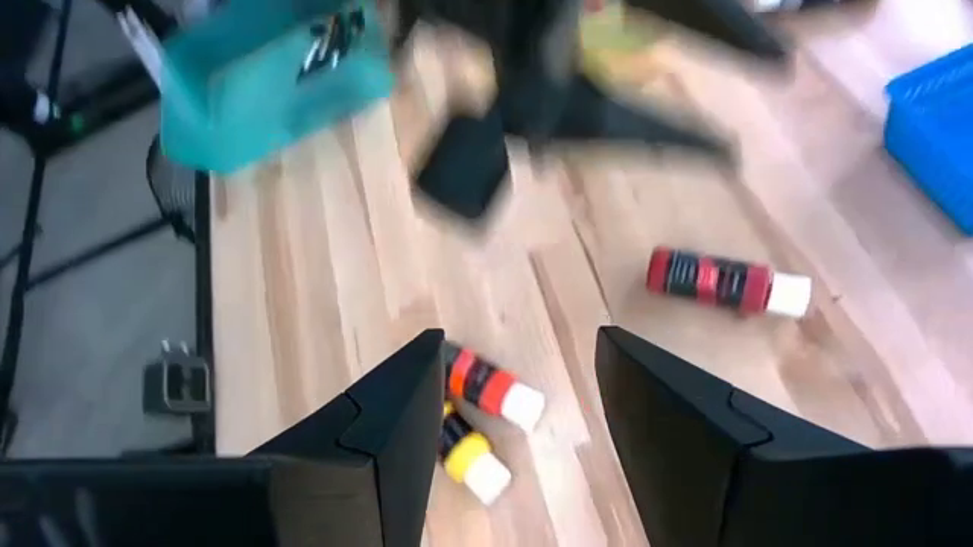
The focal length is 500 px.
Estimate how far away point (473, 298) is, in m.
0.414
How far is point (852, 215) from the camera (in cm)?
34.6
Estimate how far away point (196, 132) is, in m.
0.557
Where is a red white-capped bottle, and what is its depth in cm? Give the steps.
Pixel: (715, 281)
Endpoints: (724, 309), (733, 260)
Size in pixels = √((733 − 724)² + (309 − 260)²) = 50 px
Actual size ≈ 3.4 cm
Distance from the camera = focal length × actual size / size in pixels = 500 × 3.4 / 50 = 34.0 cm
